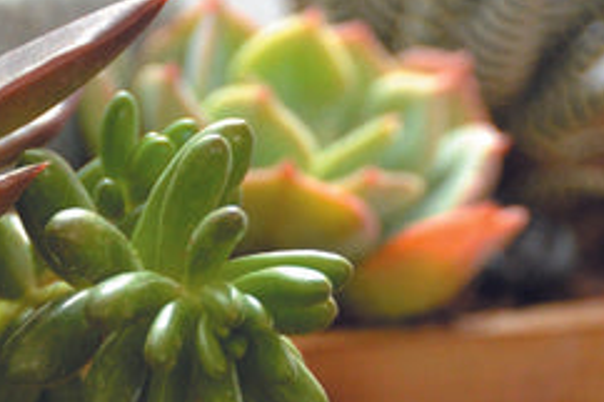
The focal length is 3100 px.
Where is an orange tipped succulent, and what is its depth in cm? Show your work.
Position in the image: (343, 148)
Edges: (163, 28), (492, 253)
Size in the image = √((492 - 163)² + (253 - 28)²) = 399 px
Physical size ≈ 5.1 cm
Distance = focal length × physical size / size in the image = 3100 × 5.1 / 399 = 39.6 cm
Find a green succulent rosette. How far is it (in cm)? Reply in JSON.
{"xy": [133, 303], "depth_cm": 30.2}
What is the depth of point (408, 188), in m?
0.385
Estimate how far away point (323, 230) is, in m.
0.372
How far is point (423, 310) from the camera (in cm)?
39.6
